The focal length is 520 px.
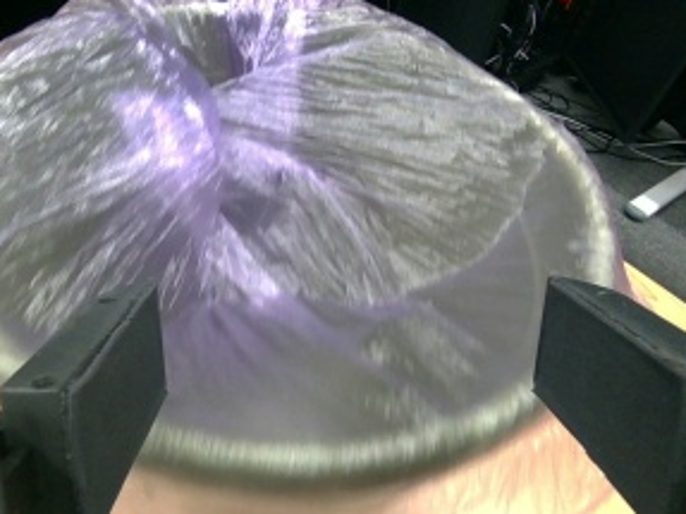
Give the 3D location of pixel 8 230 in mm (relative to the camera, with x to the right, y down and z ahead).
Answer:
(-98, -8, 145)

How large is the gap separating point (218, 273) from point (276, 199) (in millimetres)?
36

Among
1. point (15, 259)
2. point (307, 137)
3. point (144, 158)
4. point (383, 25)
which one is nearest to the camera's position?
point (15, 259)

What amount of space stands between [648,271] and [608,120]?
0.71m

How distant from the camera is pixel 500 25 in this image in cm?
170.4

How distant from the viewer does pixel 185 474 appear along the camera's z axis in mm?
105

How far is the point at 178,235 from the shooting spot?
15.7cm

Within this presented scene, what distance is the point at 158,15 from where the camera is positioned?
8.37 inches

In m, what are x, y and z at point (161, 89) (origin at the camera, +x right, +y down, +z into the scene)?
(-0.066, -0.061, 0.184)

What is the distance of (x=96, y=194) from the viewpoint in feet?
0.52

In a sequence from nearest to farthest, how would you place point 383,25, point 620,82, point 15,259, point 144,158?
1. point 15,259
2. point 144,158
3. point 383,25
4. point 620,82

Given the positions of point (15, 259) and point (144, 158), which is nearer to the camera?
point (15, 259)

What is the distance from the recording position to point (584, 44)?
6.101 feet

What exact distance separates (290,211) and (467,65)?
10.9 centimetres

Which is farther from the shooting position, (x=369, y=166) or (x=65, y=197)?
(x=369, y=166)

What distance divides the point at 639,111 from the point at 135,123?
175.5 centimetres

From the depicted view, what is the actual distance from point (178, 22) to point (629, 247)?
1.56 meters

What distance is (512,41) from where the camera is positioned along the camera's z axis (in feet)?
5.82

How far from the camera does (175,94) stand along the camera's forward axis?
0.18m

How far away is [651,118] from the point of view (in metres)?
1.61

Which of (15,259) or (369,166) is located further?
(369,166)

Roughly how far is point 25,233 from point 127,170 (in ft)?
0.12

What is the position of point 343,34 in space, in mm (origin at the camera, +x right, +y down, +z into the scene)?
(0, -98, 232)
